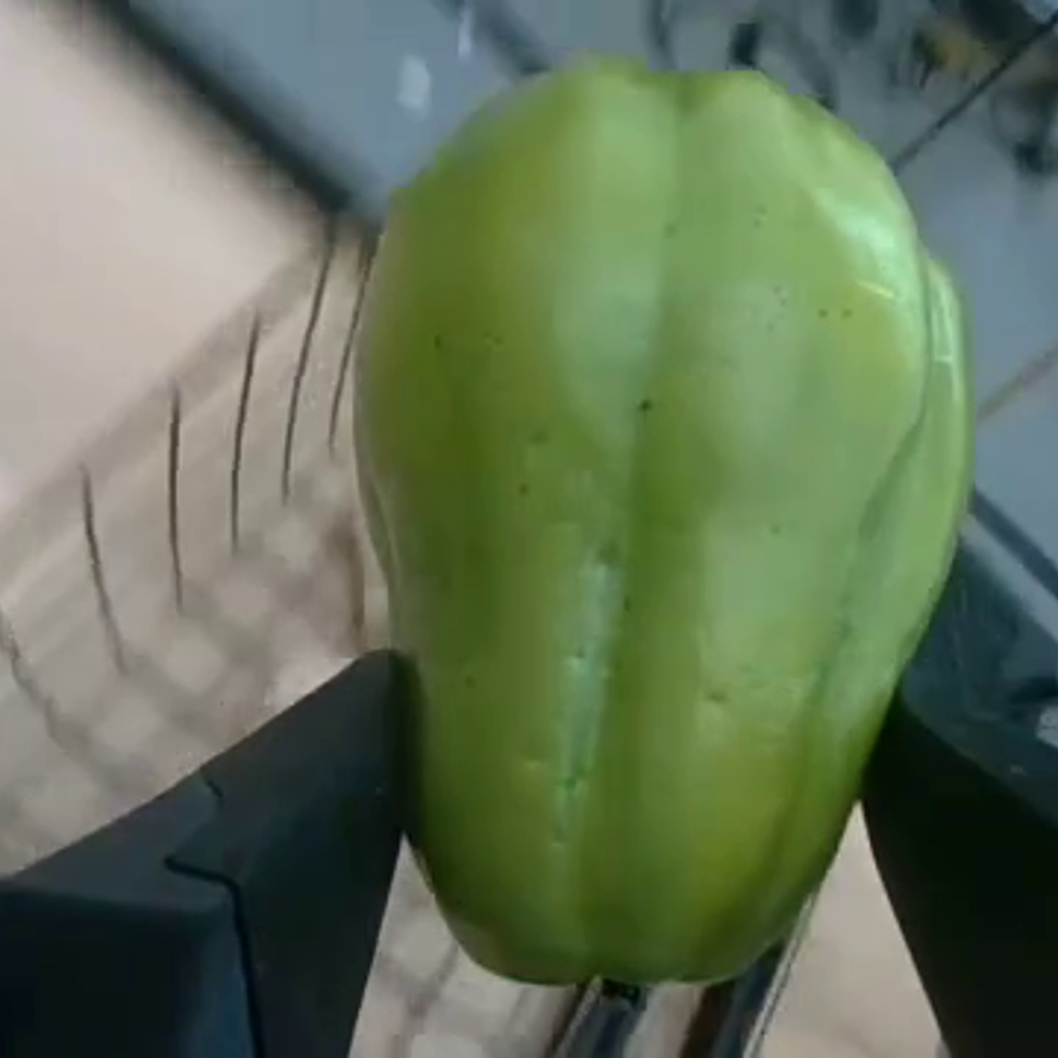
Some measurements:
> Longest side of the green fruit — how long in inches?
3 inches
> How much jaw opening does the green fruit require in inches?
2 inches
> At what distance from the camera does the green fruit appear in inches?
3 inches
